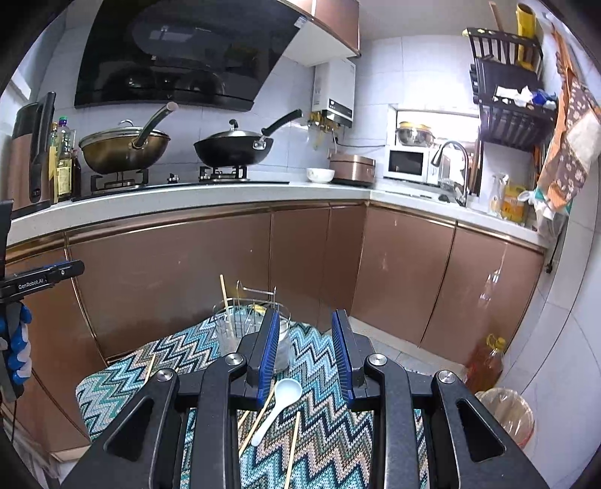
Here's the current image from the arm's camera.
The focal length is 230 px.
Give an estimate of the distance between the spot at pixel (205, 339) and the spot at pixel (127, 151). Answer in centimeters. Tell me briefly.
Straight line: 55.1 cm.
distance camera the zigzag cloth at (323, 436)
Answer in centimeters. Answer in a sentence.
It's about 29.3 cm away.
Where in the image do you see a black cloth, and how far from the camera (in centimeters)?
I can't see the black cloth here.
